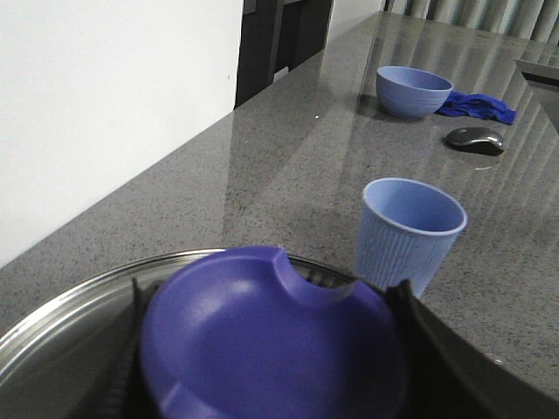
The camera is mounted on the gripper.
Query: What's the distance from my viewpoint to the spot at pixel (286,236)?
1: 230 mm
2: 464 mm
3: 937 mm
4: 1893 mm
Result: 2
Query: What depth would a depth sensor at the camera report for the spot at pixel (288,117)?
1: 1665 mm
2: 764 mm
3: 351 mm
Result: 2
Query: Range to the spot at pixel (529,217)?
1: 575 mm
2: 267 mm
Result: 1
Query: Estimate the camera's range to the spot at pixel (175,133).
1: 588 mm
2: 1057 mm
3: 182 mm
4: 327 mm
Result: 1
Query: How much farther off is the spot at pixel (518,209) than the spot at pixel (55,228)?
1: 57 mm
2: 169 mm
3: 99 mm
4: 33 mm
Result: 2
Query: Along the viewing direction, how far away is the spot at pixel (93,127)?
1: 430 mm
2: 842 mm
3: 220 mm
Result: 1
